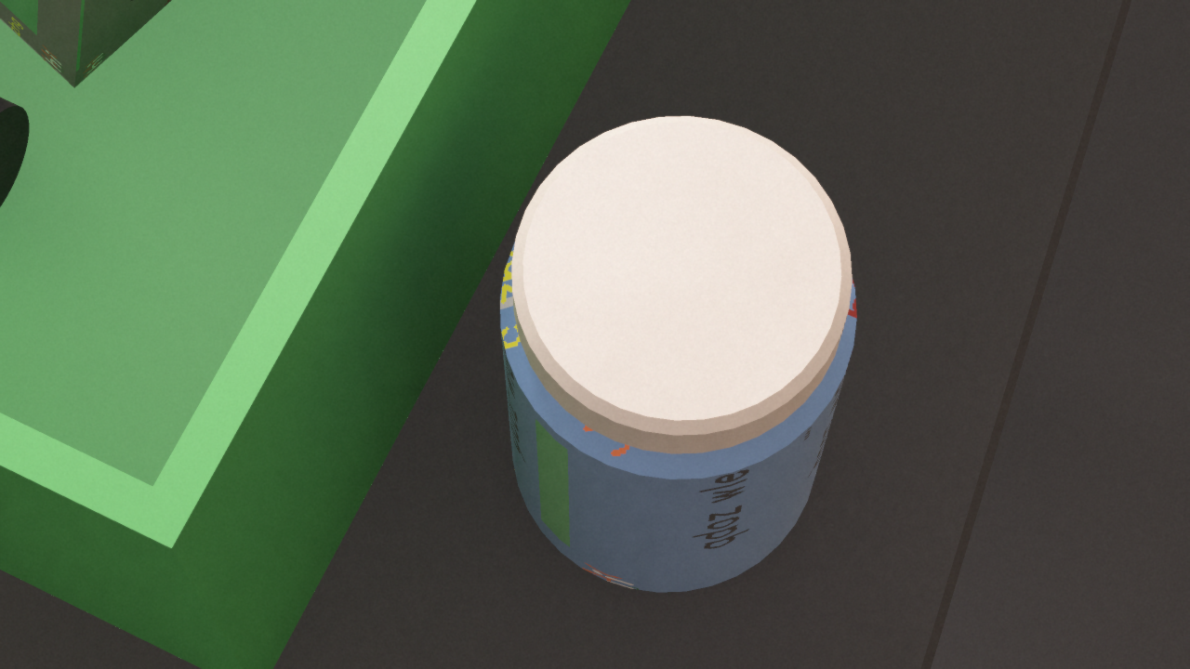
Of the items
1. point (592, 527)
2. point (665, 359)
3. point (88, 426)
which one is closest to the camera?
point (665, 359)

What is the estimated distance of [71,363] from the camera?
56.2 centimetres

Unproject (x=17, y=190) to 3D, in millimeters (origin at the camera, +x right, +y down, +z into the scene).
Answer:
(-124, -31, 574)

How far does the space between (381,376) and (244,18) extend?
0.11 meters

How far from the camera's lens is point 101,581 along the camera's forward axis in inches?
19.59

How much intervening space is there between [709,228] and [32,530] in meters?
0.13

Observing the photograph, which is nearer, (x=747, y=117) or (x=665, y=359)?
(x=665, y=359)

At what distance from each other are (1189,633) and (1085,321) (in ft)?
0.53

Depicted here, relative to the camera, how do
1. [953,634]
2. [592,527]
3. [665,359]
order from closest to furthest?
1. [665,359]
2. [592,527]
3. [953,634]

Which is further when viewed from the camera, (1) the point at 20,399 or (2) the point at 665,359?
(1) the point at 20,399

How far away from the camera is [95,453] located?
21.86 inches

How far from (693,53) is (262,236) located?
4.05 inches

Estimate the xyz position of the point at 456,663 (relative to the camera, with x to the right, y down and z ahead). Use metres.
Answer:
(-0.028, 0.067, 0.544)

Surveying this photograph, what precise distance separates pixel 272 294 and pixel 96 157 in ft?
0.49

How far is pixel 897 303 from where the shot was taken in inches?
22.43

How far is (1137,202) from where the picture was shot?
133.3 centimetres

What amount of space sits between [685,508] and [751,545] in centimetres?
4.6

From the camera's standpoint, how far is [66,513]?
44.5cm

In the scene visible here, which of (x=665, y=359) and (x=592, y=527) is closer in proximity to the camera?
(x=665, y=359)

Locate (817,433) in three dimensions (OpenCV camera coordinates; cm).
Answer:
(4.0, 1.8, 48.2)

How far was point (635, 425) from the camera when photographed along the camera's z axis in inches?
17.63

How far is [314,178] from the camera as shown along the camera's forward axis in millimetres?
576

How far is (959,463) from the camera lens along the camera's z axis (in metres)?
0.56
